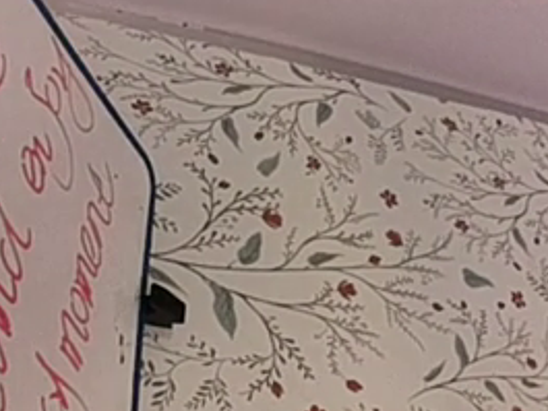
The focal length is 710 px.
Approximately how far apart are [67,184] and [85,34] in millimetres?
231

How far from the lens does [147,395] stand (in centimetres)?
39.4

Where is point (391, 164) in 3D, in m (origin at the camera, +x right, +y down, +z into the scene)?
(0.102, -0.035, 0.602)

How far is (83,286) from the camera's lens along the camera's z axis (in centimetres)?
34.0

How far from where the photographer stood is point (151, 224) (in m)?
0.44

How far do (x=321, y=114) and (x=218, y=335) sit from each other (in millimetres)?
241

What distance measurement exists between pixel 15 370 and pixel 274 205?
10.85 inches

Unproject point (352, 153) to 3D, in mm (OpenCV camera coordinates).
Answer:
(66, -43, 589)

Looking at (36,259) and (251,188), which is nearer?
(36,259)

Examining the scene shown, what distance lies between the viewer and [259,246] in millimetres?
490

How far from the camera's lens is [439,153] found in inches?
25.23

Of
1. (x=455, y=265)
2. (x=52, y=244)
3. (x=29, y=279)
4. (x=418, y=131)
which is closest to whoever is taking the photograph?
(x=29, y=279)

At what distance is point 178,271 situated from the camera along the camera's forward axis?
17.80 inches

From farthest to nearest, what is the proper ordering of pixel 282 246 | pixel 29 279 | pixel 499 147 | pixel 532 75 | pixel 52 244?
pixel 532 75 → pixel 499 147 → pixel 282 246 → pixel 52 244 → pixel 29 279

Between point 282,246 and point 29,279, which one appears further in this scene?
point 282,246

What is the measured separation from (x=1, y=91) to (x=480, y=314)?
1.323ft

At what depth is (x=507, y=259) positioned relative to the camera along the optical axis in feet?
1.97

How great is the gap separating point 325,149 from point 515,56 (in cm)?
27.9

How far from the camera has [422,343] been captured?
0.50 m

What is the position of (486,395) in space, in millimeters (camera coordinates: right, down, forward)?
(157, 144, 500)

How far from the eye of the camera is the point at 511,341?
1.776ft

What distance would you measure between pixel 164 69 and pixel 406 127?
0.763 feet

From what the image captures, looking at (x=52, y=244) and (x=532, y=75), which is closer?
(x=52, y=244)
